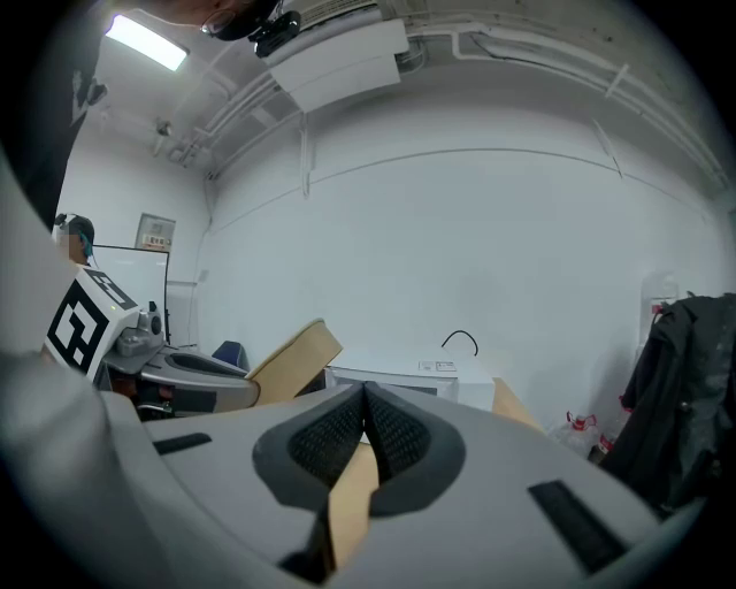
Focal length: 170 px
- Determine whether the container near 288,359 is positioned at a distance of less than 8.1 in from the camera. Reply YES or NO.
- YES.
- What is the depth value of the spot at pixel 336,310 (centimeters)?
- Around 101.6 cm.
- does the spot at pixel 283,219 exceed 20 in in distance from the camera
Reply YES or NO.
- YES.
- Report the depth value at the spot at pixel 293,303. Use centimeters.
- Around 112.0 cm.
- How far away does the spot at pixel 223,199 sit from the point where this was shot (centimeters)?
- Around 153.7 cm.
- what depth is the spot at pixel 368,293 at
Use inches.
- Around 37.7 in.
